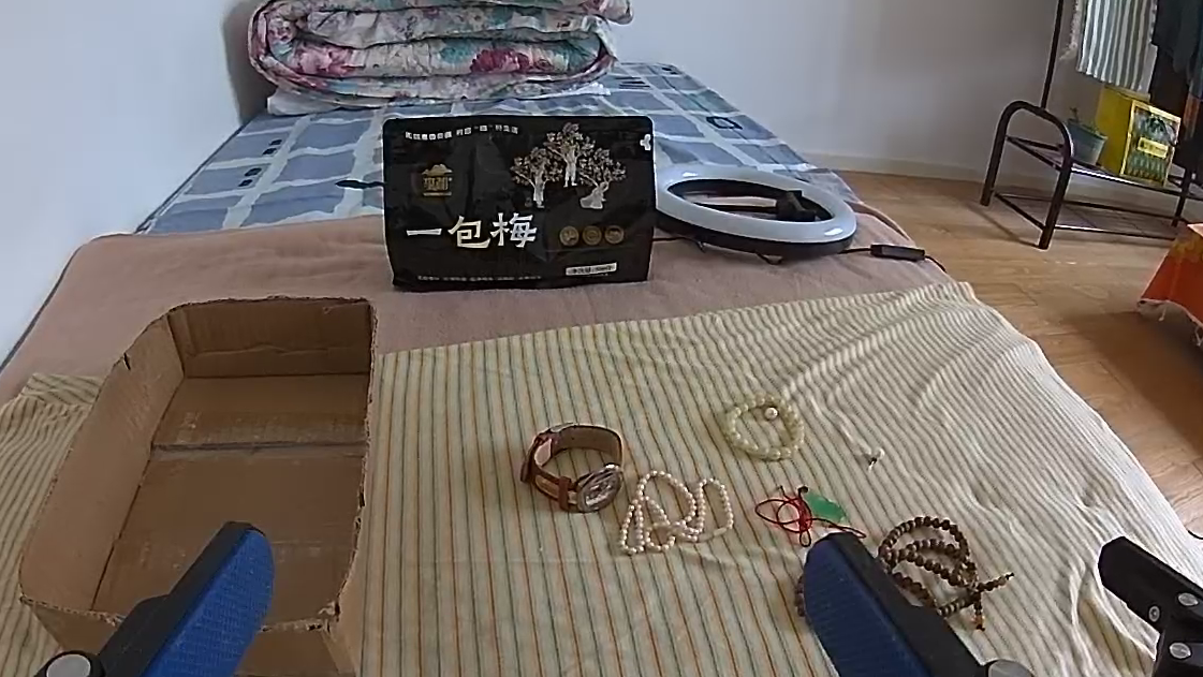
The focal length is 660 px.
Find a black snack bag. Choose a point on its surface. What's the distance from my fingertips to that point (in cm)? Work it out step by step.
Where the fingertips would meet: pixel (531, 519), depth ≈ 13.1 cm
Black snack bag: pixel (519, 205), depth ≈ 56.6 cm
Ahead = object depth - fingertip depth = 56.6 - 13.1 = 43.5 cm
Right of the fingertips ≈ -1.1 cm
Down from the fingertips ≈ -15.8 cm
Total distance = √(ahead² + right² + down²) = √(43.5² + (-1.1)² + (-15.8)²) = 46.3 cm
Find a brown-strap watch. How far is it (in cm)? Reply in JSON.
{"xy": [575, 468], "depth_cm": 40.4}
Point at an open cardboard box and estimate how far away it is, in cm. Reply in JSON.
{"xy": [230, 466], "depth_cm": 38.5}
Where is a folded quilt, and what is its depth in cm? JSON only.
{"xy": [434, 15], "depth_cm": 115.0}
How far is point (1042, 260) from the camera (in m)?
1.452
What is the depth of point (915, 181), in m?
1.900
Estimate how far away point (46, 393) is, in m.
0.434
